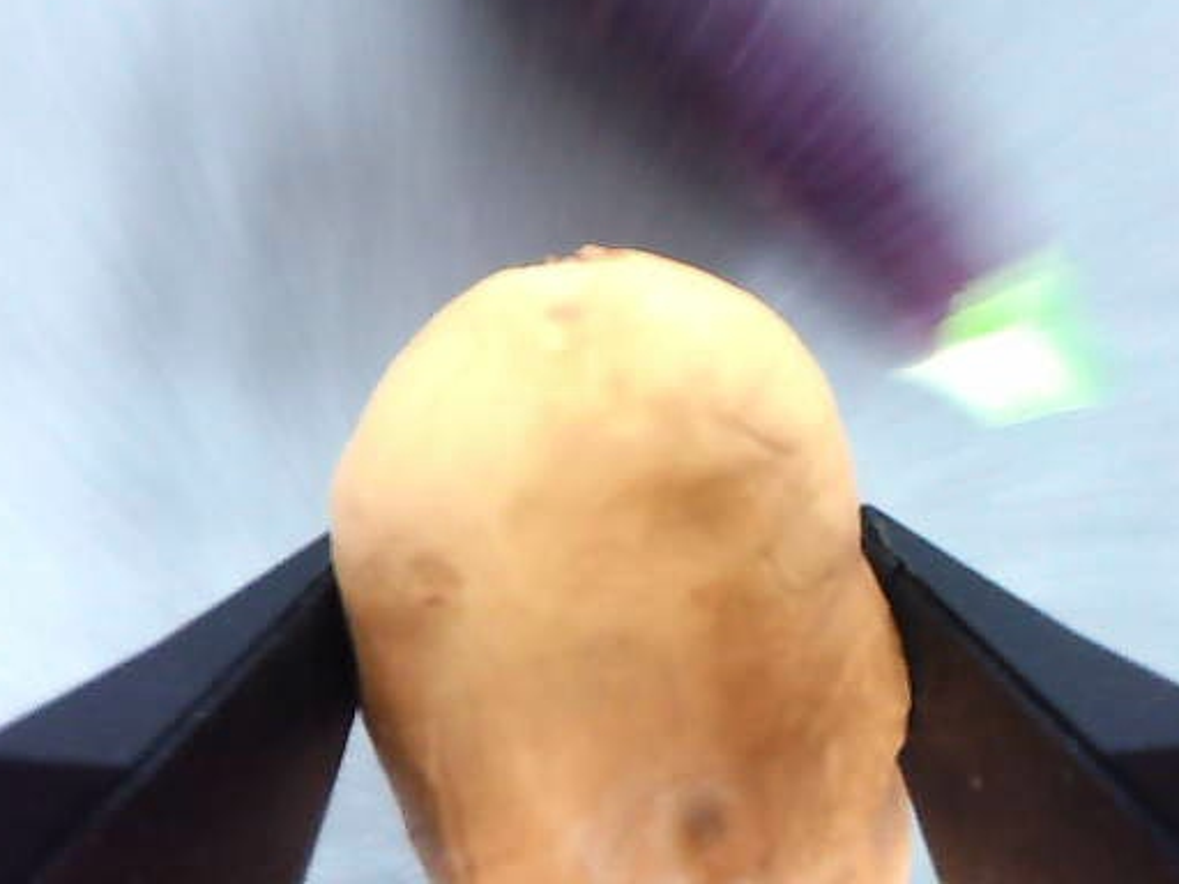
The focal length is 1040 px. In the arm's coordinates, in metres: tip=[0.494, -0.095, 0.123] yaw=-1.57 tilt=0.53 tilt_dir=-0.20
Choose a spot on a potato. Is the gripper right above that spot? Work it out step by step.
Potato: at (613, 562)
Going straight down, the gripper lands at: (615, 544)
Gap right in the image ≈ -0.005 m
Gap up in the image ≈ -0.001 m
Image right, in the arm's axes = (cos(yaw), sin(yaw)) = (cos(-1.57), sin(-1.57)) = (0.001, -1.000)
Image up, in the arm's axes = (-sin(yaw), cos(yaw)) = (1.000, 0.001)
Move = gap right · image right + gap up · image up = -0.005 · (0.001, -1.000) + (-0.001) · (1.000, 0.001) = (-0.001, 0.005) m
Goal = tip + move = (0.494, -0.095) + (-0.001, 0.005) = (0.493, -0.090) m
Length of the move = √((-0.001)² + 0.005²) = 0.005 m
Lined up (within 0.02 m)? 0.005 < 0.02, so yes
